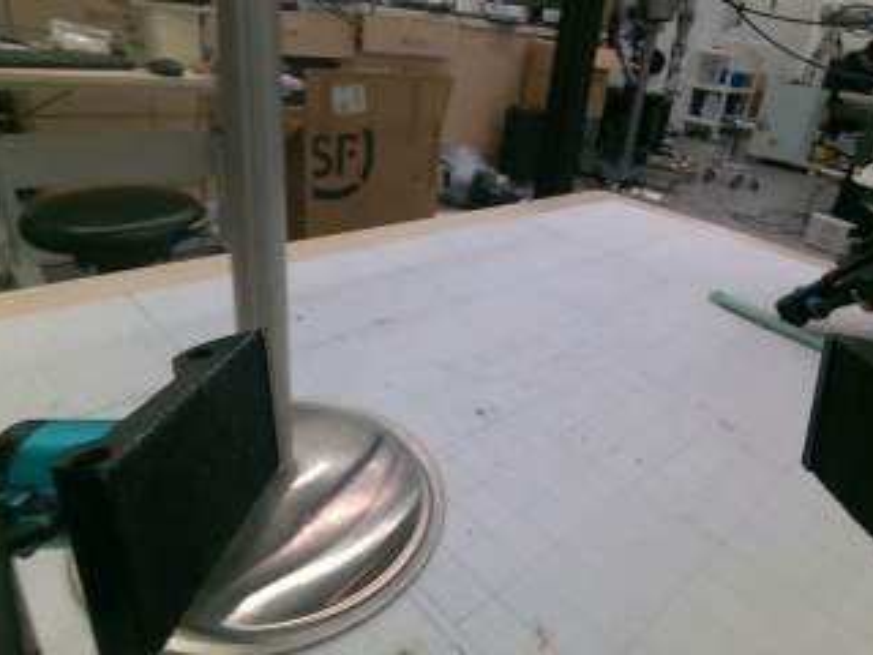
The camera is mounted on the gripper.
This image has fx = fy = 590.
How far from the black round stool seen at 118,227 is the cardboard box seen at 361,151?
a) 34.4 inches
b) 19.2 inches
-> a) 34.4 inches
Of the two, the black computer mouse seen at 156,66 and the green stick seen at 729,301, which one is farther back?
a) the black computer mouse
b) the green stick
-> a) the black computer mouse
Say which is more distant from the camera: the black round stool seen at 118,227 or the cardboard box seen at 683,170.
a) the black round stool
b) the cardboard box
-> b) the cardboard box
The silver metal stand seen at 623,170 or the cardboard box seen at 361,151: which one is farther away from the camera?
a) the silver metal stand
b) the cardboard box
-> a) the silver metal stand
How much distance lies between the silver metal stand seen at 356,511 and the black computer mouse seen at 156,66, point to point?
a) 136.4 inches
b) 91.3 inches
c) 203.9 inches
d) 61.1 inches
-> d) 61.1 inches
